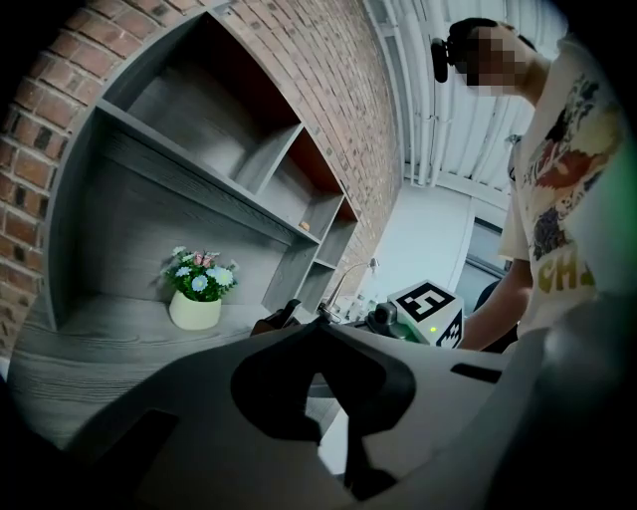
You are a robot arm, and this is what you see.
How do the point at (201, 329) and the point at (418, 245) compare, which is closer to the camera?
The point at (201, 329).
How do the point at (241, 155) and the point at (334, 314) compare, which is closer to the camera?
The point at (241, 155).
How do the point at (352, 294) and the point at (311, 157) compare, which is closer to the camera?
The point at (311, 157).
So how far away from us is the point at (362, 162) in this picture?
Around 858 mm.
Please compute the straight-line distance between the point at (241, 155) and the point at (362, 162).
Around 791 mm.
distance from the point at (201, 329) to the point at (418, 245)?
Around 2225 mm.
